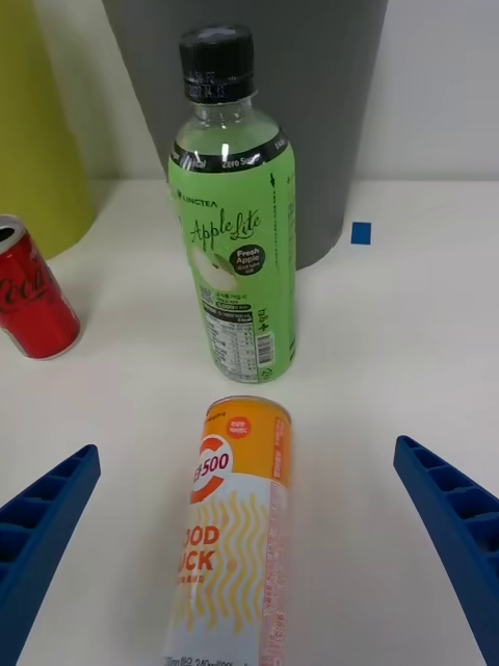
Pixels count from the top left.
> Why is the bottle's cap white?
It isn't white; the cap is black.
> Estimate the distance between the camera and pixel (233,385).
299 mm
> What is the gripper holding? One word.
Nothing
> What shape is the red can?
The red can is a cylinder.
> Of the two, the short red can seen at (31,303) and the light green bin seen at (36,136), which one is farther back?
the light green bin
